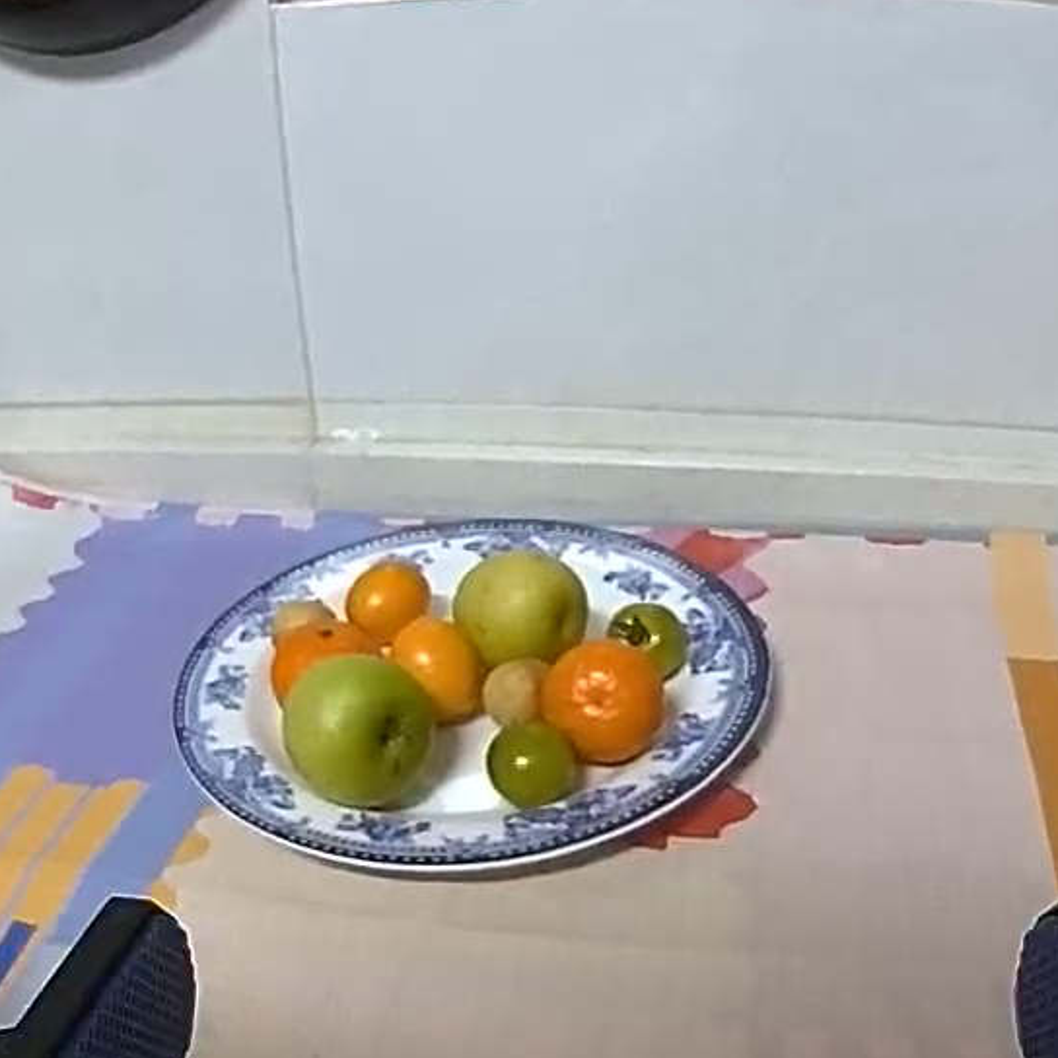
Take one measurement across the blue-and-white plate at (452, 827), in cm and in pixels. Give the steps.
Real size ≈ 21.5 cm
Opposite edges: (177, 696), (765, 696)
Size in the image = 765 − 177 = 588 px
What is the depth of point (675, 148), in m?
0.47
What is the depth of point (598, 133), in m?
0.47
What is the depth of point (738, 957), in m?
0.33
